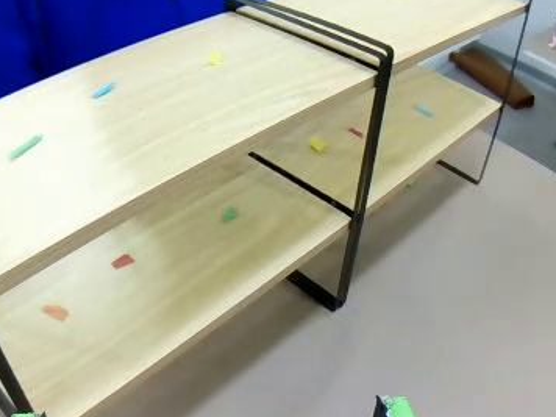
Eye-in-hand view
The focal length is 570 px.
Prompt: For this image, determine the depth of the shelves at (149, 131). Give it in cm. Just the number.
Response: 41.5

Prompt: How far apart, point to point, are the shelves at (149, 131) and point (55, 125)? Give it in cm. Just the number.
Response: 7.8

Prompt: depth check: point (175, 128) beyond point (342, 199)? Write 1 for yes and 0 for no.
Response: 0

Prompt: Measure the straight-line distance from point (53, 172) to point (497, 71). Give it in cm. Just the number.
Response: 312.9

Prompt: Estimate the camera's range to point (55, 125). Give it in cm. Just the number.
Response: 41.8

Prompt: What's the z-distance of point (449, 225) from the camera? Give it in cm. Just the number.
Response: 88.2

